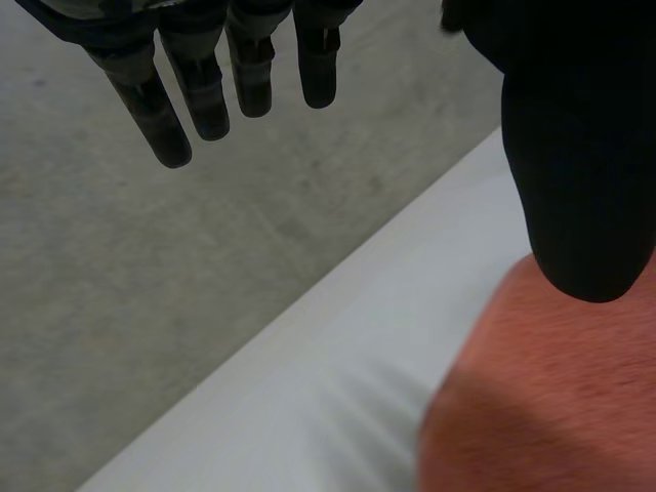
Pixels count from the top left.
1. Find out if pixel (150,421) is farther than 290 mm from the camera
Yes.
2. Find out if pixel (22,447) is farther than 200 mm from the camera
Yes.
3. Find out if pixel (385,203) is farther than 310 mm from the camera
Yes.
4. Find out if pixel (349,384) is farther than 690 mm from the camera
No.
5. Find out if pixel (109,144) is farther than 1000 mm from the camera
No.
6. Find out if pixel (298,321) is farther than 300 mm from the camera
Yes.
